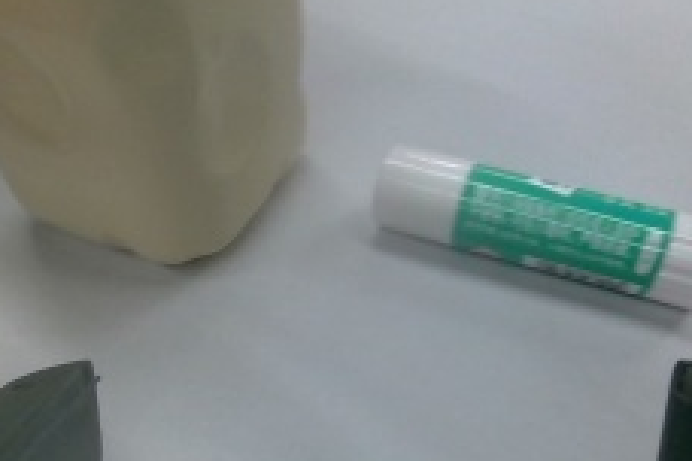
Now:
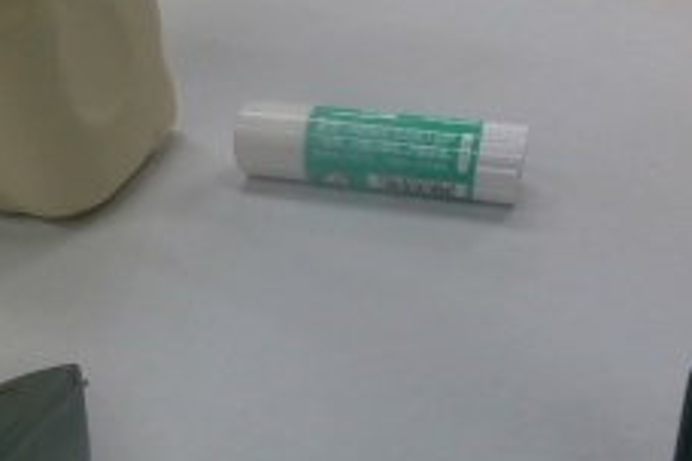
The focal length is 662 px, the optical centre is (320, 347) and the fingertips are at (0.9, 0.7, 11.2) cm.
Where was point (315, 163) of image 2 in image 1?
[465, 233]
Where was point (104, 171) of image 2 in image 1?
[227, 221]
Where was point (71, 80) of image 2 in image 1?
[206, 132]
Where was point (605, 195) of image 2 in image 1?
out of view
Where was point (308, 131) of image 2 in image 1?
[463, 196]
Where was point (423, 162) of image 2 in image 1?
[596, 255]
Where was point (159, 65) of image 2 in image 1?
[295, 91]
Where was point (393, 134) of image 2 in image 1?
[564, 215]
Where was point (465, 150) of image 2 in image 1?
[650, 247]
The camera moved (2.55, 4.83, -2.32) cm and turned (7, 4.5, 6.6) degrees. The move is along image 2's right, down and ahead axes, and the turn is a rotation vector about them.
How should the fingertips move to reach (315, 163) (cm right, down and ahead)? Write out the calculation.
Match in image 1: (465, 233)
Lens distortion: small
Corrected for the turn = (465, 233) rotated by (-7, -4.5, -6.6) degrees = (401, 303)
Disparity in y = 303 − 163 = 140 px
Pixels from centre = 303 − 347 = -44 px
Depth = (focal length × move down − pixels from centre × move ahead) / disparity = (662 × 4.83 − (-44) × (-2.32)) / 140 = (3197.46 − 102.08) / 140 = 3095.38 / 140 = 22.1 cm
Right of the camera = (x − centre x) × depth / focal length = (315 − 320) × 22.1 / 662 = -0.2 cm
Down from the camera = (y − centre y) × depth / focal length = (163 − 347) × 22.1 / 662 = -6.1 cm
Offset = (right, down, depth) − fingertips = (-0.2, -6.1, 22.1) − (0.9, 0.7, 11.2) = (-1.1, -6.8, 10.9) cm
Would closing now pinch that exact spot? no
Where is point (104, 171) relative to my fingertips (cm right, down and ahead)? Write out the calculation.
Match in image 1: (227, 221)
Lens distortion: small
Corrected for the turn = (227, 221) rotated by (-7, -4.5, -6.6) degrees = (166, 316)
Disparity in y = 316 − 171 = 145 px
Pixels from centre = 316 − 347 = -31 px
Depth = (focal length × move down − pixels from centre × move ahead) / disparity = (662 × 4.83 − (-31) × (-2.32)) / 145 = (3197.46 − 71.92) / 145 = 3125.54 / 145 = 21.6 cm
Right of the camera = (x − centre x) × depth / focal length = (104 − 320) × 21.6 / 662 = -7.0 cm
Down from the camera = (y − centre y) × depth / focal length = (171 − 347) × 21.6 / 662 = -5.7 cm
Offset = (right, down, depth) − fingertips = (-7.0, -5.7, 21.6) − (0.9, 0.7, 11.2) = (-7.9, -6.4, 10.4) cm
Would closing now pinch that exact spot? no
